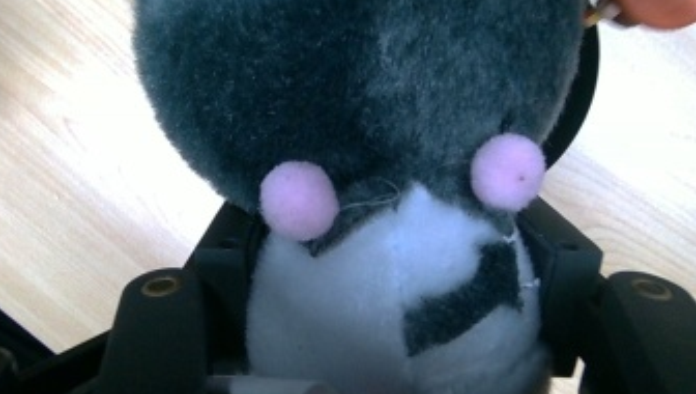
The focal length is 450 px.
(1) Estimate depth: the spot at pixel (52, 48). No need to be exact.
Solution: 28 cm
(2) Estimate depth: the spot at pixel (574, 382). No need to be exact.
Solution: 28 cm
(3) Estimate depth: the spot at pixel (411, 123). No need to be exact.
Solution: 7 cm
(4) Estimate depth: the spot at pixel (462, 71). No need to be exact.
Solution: 6 cm
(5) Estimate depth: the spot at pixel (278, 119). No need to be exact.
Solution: 7 cm
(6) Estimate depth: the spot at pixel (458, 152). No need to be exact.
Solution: 7 cm
